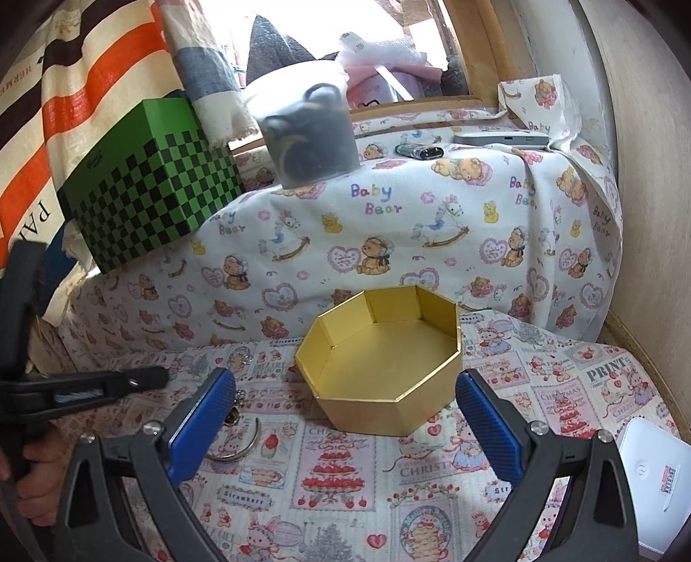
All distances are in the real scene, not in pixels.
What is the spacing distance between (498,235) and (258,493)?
27.0cm

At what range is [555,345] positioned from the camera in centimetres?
19.4

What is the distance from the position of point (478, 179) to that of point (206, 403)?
220mm

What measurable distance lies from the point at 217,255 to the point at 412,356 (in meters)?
0.20

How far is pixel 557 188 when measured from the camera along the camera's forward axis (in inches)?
6.66

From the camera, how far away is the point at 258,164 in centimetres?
29.6

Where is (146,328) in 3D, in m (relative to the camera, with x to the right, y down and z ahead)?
(-0.275, 0.063, 0.296)

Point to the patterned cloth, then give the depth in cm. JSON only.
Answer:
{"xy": [348, 481], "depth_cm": 13.3}

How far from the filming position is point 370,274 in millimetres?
239

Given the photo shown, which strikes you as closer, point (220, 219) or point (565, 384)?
point (565, 384)

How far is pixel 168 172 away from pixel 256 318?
0.558 ft

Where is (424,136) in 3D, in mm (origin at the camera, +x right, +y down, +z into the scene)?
(87, -162, 262)

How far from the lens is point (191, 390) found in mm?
235

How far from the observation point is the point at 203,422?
0.246 ft

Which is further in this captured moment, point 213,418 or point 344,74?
point 344,74

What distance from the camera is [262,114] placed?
18.9cm

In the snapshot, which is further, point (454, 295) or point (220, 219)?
point (454, 295)

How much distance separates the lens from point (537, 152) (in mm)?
169
